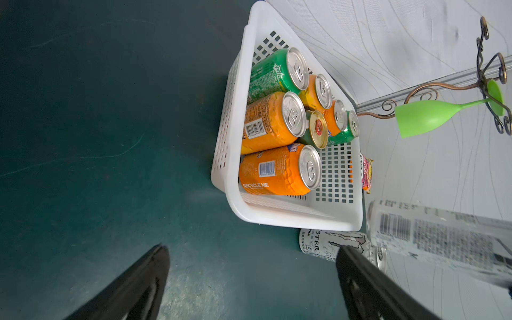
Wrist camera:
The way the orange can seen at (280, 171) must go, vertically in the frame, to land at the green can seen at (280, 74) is up.
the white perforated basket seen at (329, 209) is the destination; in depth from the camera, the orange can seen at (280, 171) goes farther
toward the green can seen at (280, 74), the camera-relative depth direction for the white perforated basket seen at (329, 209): closer
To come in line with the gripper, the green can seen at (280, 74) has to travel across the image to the left.
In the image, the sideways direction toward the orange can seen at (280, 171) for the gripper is right.
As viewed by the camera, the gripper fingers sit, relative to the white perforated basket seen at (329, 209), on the left.
